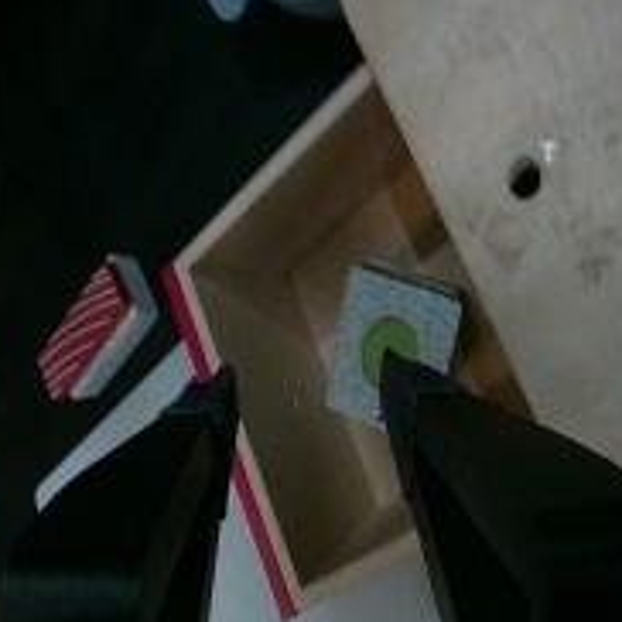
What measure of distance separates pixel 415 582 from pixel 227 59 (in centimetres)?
25.2

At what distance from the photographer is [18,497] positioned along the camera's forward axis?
401 mm

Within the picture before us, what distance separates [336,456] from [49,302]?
0.25 m

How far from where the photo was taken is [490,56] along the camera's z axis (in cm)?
16.2

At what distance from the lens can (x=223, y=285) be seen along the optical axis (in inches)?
9.63

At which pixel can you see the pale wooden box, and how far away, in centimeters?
[545,76], 15.6 centimeters

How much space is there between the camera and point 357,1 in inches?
7.11

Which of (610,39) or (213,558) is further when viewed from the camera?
(610,39)

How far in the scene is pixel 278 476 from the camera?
0.711ft

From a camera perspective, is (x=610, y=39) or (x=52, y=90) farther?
(x=52, y=90)

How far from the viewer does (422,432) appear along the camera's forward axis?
4.56 inches

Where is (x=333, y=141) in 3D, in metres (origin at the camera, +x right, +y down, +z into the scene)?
(0.009, -0.050, 0.211)

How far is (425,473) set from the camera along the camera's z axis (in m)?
0.12

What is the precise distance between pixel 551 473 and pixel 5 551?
1.459 ft

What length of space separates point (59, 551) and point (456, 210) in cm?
13.2

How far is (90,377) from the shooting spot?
354mm

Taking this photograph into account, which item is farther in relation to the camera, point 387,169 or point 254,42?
point 254,42

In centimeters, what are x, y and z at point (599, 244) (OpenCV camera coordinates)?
(7.9, -1.4, 14.9)

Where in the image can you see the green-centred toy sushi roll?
(391,336)
